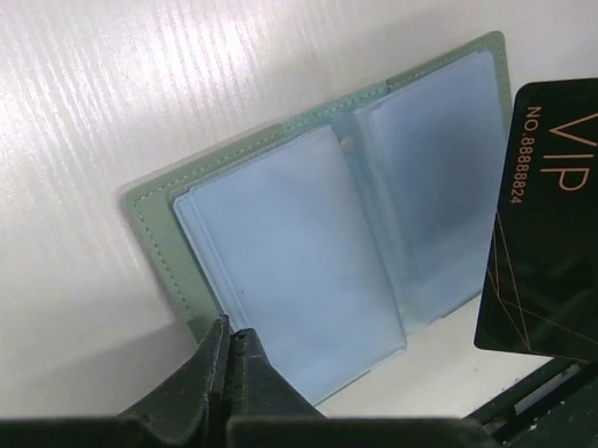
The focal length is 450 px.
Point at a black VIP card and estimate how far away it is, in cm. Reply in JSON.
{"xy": [553, 287], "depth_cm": 12.8}
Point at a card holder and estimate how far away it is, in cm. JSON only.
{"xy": [333, 230], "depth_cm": 16.5}
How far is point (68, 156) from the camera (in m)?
0.13
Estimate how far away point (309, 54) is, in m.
0.15
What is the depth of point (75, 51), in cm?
12.9
